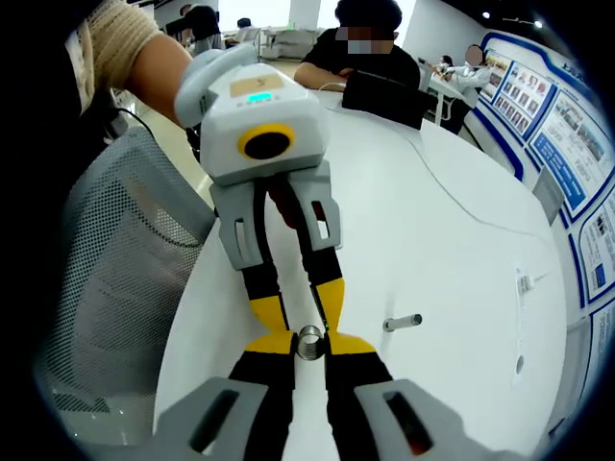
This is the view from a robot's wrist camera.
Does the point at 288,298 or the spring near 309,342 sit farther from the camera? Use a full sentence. Out of the point at 288,298 and the spring near 309,342, the one further from the camera is the point at 288,298.
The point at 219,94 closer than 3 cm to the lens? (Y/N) N.
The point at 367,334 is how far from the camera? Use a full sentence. In this image, the depth of the point at 367,334 is roughly 19.8 cm.
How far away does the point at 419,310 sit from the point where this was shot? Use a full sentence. The camera sees the point at 419,310 at a depth of 21.6 cm.
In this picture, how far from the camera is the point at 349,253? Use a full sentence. Relative to the camera, the point at 349,253 sits at a depth of 24.4 cm.
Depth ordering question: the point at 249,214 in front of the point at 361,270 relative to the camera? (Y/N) Y.
